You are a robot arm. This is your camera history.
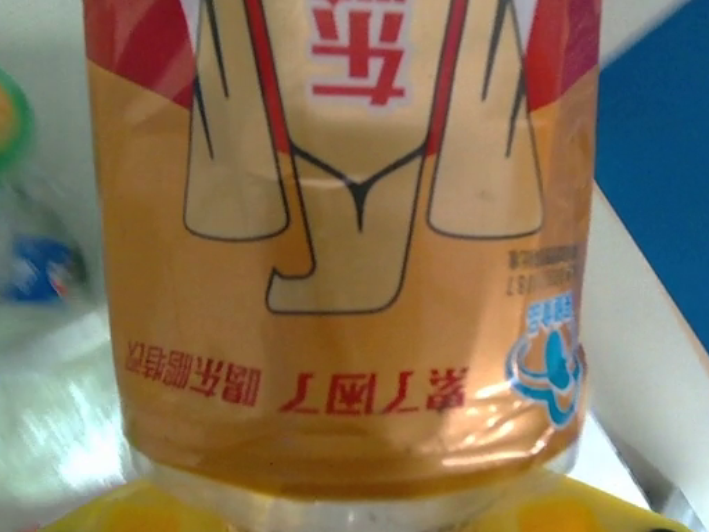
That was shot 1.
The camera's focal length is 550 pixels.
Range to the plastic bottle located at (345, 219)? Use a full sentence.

Looking through the camera, the plastic bottle located at (345, 219) is about 68 mm away.

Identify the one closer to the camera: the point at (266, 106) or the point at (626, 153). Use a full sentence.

Between the point at (266, 106) and the point at (626, 153), the one closer to the camera is the point at (266, 106).

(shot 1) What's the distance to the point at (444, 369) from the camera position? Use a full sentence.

The point at (444, 369) sits 71 mm from the camera.

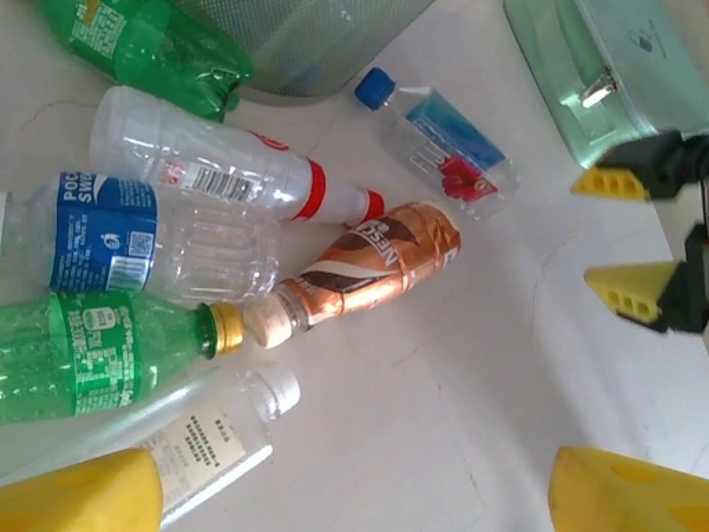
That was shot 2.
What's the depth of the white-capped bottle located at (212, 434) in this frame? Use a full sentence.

From the viewpoint of this photo, the white-capped bottle located at (212, 434) is 263 mm away.

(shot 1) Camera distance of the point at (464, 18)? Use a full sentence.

The point at (464, 18) has a depth from the camera of 68 mm.

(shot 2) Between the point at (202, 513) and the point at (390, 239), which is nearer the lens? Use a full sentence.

Of the point at (390, 239) and the point at (202, 513), nearest the camera position is the point at (202, 513).

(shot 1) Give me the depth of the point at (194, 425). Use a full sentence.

Along the camera's viewing axis, the point at (194, 425) is 73 mm out.

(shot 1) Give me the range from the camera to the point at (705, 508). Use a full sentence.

Relative to the camera, the point at (705, 508) sits at a depth of 679 mm.

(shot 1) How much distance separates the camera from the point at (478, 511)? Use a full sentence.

The camera is separated from the point at (478, 511) by 69 mm.

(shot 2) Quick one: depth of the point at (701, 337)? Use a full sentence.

The camera sees the point at (701, 337) at a depth of 671 mm.

